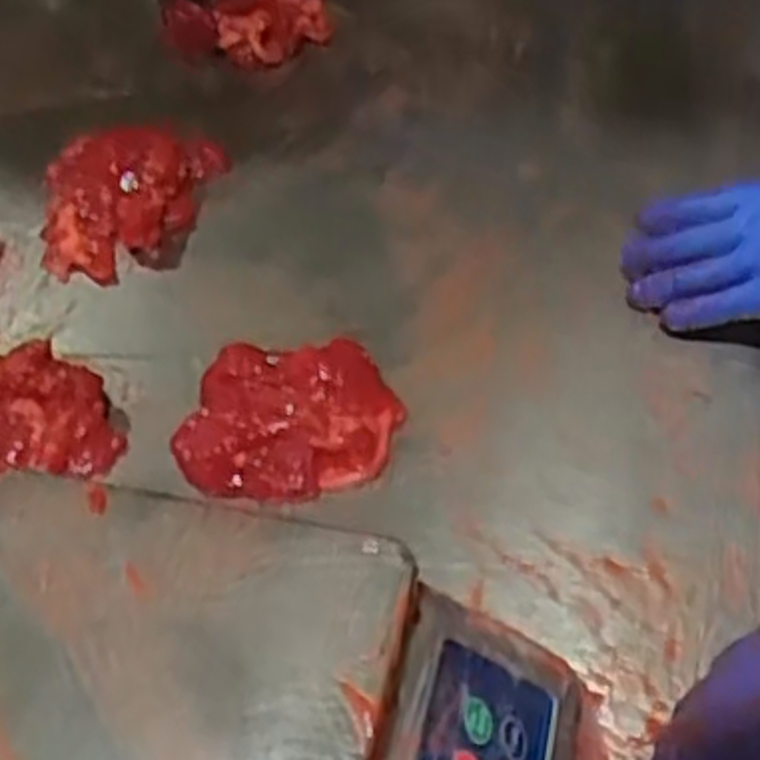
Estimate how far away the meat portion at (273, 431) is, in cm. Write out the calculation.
Opposite edges: (184, 420), (403, 420)
Physical size ≈ 11.9 cm
Size in pixels = 403 - 184 = 219 px
Focal length ≈ 1150 px
Depth = focal length · physical size / size in pixels = 1150 · 11.9 / 219 = 62.5 cm
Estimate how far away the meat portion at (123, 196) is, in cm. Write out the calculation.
Opposite edges: (47, 168), (227, 168)
Physical size ≈ 11.8 cm
Size in pixels = 227 - 47 = 180 px
Depth = focal length · physical size / size in pixels = 1150 · 11.8 / 180 = 75.4 cm
